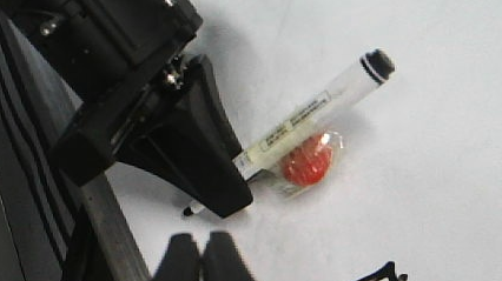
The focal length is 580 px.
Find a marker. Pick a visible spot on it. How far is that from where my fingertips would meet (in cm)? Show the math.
Where the fingertips would meet: at (208, 273), depth ≈ 11.7 cm
Marker: at (371, 71), depth ≈ 26.0 cm
Forward = object depth - fingertip depth = 26.0 - 11.7 = 14.3 cm
Right of the fingertips ≈ 7.4 cm
Down from the fingertips ≈ -5.3 cm
Total distance = √(forward² + right² + down²) = √(14.3² + 7.4² + (-5.3)²) = 17.0 cm
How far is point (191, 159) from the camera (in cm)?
29.0
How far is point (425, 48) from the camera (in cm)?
29.2
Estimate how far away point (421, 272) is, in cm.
25.3
